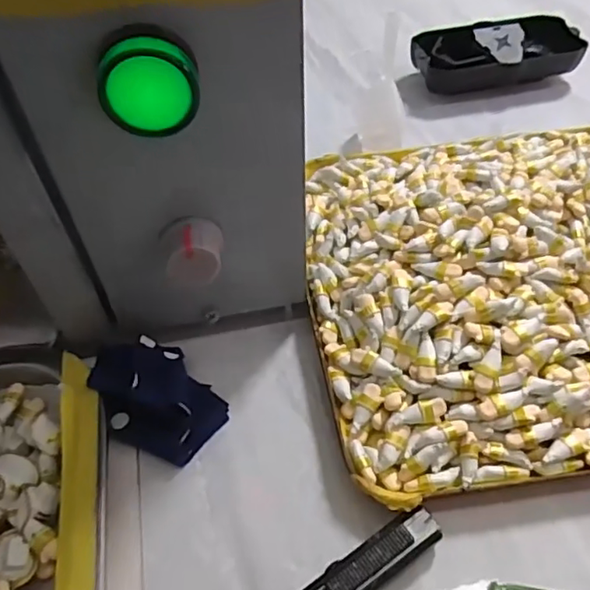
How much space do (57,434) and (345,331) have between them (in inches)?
5.06

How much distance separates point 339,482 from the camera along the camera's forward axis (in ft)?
0.76

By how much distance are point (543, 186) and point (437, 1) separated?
0.895 ft

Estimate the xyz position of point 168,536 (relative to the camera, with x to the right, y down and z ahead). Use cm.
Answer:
(-4.9, 9.3, 21.9)

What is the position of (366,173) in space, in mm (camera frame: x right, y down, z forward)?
(40, -68, 317)

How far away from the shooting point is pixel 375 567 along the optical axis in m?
0.20

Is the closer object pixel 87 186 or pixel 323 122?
pixel 87 186

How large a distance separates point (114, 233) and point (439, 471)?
15.6 cm

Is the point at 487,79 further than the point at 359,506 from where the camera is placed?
Yes

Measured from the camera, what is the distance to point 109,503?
0.21 m

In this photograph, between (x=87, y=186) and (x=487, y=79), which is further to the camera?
(x=487, y=79)

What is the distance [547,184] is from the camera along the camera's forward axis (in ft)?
0.92

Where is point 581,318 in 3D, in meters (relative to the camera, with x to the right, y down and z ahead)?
(0.125, 0.010, 0.249)

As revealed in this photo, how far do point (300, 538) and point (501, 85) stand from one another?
314mm

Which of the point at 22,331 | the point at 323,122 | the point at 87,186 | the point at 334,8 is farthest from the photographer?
the point at 334,8

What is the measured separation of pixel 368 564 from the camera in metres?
0.20

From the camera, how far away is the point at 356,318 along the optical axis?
258 millimetres

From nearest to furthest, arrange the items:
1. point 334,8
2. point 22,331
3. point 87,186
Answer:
point 87,186 → point 22,331 → point 334,8

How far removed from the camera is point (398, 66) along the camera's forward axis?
41.8 cm

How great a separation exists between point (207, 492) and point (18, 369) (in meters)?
0.10

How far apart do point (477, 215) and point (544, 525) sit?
135 mm

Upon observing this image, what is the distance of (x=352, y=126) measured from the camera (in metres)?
0.37

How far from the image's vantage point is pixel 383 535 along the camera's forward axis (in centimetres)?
20.9
